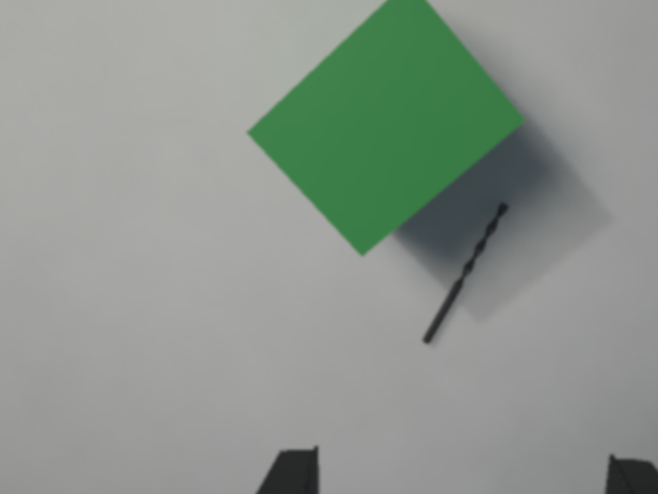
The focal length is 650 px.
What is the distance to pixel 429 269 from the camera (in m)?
0.237

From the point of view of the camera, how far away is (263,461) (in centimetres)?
26.9

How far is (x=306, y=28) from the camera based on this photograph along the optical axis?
217 millimetres

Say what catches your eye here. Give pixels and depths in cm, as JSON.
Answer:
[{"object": "block", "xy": [386, 120], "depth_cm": 17.4}]

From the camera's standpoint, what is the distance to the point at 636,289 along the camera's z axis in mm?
229

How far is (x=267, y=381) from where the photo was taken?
0.258 m

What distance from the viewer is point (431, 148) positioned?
0.573 feet

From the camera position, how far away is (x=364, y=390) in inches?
10.02

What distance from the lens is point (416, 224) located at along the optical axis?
0.762 feet
